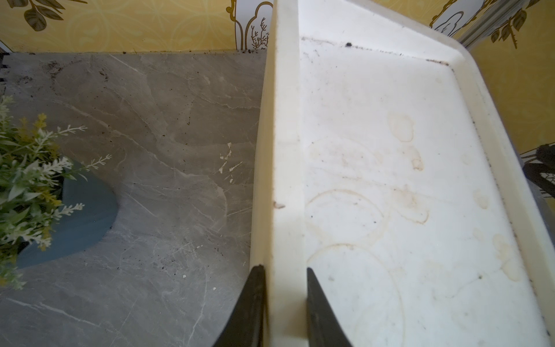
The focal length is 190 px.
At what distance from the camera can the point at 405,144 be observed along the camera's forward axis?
0.468 ft

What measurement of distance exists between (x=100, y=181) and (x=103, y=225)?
0.060 m

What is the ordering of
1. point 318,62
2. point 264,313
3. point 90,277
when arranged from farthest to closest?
point 90,277, point 318,62, point 264,313

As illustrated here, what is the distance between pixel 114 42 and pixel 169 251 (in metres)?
0.399

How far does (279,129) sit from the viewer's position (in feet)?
0.297

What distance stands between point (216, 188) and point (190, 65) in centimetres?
26.1

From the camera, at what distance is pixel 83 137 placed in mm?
332

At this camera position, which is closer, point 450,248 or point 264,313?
point 264,313

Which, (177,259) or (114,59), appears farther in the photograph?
(114,59)

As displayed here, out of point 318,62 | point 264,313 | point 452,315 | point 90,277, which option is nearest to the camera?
point 264,313

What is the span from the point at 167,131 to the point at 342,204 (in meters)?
0.356

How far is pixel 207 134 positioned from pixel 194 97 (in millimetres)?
83

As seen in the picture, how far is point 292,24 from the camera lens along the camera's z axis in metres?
0.115

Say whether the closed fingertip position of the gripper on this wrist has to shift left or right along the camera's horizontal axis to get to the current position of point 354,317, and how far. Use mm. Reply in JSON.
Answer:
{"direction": "right", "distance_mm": 40}

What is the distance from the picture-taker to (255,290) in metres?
0.077

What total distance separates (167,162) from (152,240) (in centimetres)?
12.2

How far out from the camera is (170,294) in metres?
0.289

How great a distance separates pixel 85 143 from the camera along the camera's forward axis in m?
0.329

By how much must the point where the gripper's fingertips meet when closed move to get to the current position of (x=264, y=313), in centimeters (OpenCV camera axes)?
(-0.5, -0.1, -2.4)

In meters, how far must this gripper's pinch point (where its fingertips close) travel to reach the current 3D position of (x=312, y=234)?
0.029

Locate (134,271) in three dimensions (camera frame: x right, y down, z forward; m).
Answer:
(-0.215, 0.145, 0.289)

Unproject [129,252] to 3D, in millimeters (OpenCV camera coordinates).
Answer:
(-227, 120, 294)

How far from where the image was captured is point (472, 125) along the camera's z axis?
0.163m

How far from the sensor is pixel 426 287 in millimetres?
114

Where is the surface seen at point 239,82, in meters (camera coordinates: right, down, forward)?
(-0.085, -0.176, 0.425)

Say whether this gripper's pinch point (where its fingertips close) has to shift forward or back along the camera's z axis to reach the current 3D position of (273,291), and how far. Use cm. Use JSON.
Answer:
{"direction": "back", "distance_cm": 2.5}
